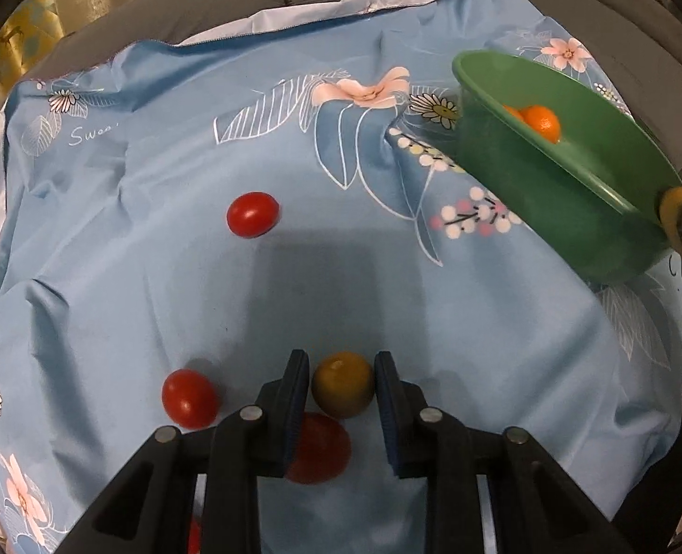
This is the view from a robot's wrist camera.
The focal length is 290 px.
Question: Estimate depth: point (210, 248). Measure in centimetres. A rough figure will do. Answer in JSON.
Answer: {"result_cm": 16}

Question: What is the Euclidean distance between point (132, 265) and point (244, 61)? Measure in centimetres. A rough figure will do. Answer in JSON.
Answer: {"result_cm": 33}

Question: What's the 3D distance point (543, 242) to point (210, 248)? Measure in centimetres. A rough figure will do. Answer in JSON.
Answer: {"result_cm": 18}

